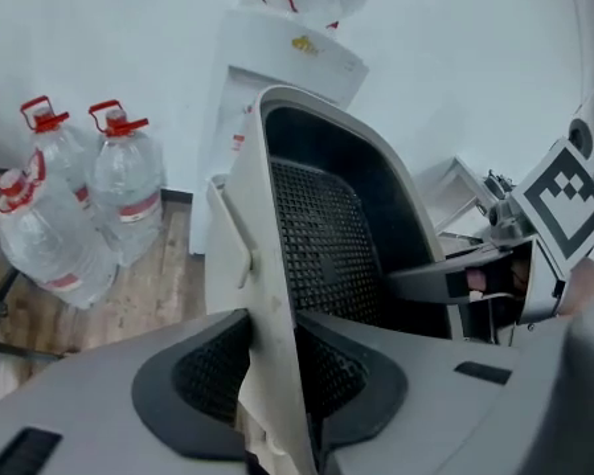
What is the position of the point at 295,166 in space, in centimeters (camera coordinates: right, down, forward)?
(0.0, -8.3, 22.3)

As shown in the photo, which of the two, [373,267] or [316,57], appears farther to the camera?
[316,57]

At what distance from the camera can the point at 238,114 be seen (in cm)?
35.6

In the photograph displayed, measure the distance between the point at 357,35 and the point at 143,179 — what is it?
2.642ft

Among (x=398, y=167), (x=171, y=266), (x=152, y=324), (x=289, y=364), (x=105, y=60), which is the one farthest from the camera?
(x=171, y=266)

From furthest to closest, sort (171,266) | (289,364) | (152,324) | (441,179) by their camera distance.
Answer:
(441,179)
(171,266)
(152,324)
(289,364)

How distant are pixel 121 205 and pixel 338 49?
0.730 m

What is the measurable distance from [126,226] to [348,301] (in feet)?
2.477

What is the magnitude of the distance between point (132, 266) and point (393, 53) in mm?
1212

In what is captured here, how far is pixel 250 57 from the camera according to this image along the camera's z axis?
0.254 metres

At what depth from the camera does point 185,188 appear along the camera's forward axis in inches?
30.42

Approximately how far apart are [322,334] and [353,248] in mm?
159

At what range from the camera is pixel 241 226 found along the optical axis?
120 millimetres

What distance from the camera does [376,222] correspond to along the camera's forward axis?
23.7cm

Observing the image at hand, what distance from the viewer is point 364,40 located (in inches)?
17.01

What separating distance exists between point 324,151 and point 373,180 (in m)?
0.068

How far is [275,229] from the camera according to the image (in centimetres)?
9.9

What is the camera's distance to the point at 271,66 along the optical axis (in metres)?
0.279

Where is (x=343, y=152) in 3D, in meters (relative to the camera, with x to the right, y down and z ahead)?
(0.055, -0.096, 0.217)

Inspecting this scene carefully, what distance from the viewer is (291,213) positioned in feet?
0.665

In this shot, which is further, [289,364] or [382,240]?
[382,240]

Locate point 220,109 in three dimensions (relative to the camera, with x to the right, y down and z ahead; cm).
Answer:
(-14.9, -25.9, 33.1)

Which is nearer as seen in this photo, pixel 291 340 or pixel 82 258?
pixel 291 340
